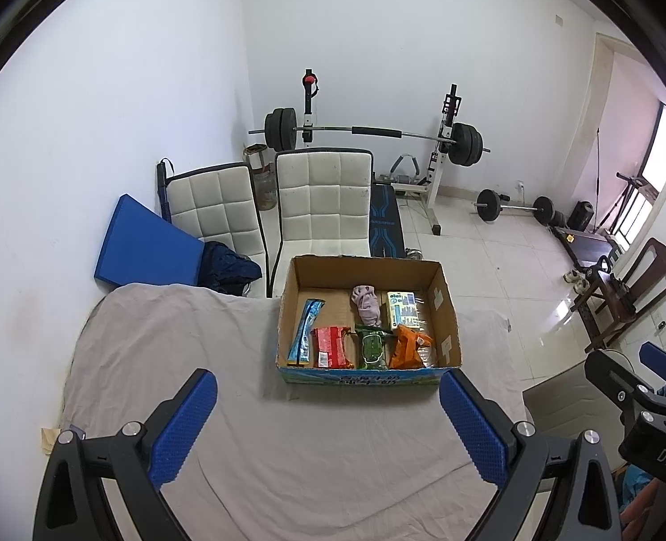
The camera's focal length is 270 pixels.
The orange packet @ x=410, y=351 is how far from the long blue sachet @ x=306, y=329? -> about 21.7 centimetres
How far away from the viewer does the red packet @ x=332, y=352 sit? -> about 52.3 centimetres
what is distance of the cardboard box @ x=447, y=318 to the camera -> about 52.2 centimetres
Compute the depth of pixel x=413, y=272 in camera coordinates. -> about 62.4 centimetres
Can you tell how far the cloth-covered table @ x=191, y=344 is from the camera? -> about 53.8 centimetres
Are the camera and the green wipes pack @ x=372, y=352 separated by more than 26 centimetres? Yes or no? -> yes
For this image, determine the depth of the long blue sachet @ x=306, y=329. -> about 56.0 centimetres
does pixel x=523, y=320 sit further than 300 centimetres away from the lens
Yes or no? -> no
